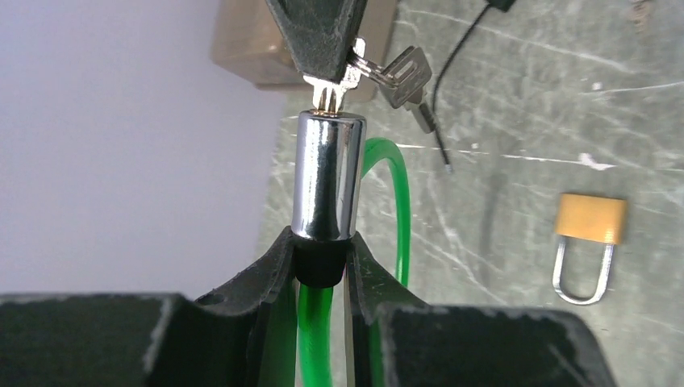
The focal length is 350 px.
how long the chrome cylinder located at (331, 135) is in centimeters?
~3.9 cm.

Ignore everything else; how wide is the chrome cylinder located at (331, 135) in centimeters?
~2.0 cm.

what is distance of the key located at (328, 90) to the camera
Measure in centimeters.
~10.5 cm.

